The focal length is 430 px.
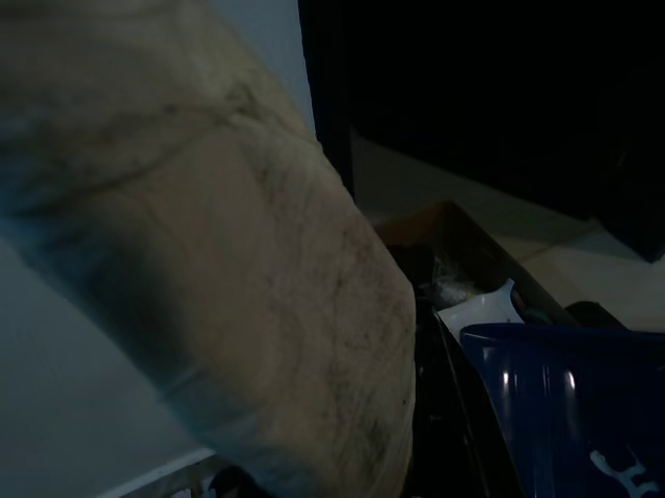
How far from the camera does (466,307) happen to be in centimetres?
76.1

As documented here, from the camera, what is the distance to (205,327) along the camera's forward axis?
0.204 feet

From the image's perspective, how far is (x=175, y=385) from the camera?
0.062 m

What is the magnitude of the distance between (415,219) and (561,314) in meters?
0.345

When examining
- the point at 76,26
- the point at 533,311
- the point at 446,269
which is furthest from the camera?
the point at 446,269

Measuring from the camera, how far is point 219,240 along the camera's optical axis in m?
0.064

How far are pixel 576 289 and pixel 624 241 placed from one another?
0.668ft

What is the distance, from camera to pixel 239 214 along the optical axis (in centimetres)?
6.7

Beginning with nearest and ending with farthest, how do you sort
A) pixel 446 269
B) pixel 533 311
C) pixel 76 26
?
pixel 76 26 → pixel 533 311 → pixel 446 269

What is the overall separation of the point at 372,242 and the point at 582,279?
1027 millimetres

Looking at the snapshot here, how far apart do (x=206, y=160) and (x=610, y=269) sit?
110.0 centimetres

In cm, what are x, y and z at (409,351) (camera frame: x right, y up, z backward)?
(1.3, -1.8, -7.2)

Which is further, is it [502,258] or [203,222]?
[502,258]

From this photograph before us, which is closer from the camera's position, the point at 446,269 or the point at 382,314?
the point at 382,314

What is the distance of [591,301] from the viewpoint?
89.7 cm

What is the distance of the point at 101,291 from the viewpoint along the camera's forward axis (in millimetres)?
56

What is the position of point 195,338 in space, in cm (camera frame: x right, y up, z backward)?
(-2.0, -1.3, -6.2)

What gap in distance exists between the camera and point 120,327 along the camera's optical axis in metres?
0.059

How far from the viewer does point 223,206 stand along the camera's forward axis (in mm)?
65

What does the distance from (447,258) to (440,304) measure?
0.190m

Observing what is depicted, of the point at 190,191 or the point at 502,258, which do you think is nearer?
the point at 190,191

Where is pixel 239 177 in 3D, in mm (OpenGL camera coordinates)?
(-15, 11, -68)

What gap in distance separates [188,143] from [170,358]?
0.104ft
